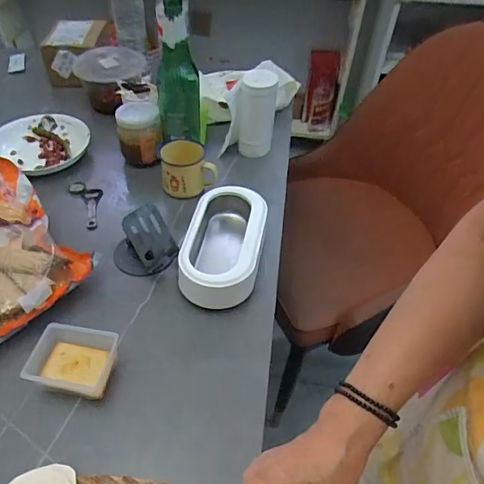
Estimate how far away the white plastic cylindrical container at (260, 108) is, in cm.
77.1
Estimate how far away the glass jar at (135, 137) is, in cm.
76.7
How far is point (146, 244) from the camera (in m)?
0.578
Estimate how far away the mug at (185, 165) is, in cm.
72.7
